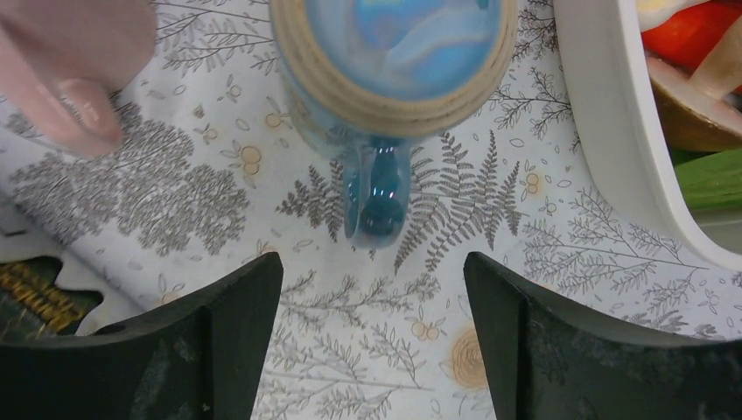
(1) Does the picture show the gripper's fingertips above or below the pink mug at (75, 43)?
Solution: below
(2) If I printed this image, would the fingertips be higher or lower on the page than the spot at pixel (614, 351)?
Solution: higher
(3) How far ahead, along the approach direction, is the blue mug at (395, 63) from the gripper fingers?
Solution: approx. 3.2 centimetres
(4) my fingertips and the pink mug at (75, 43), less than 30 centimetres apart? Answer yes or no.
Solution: yes
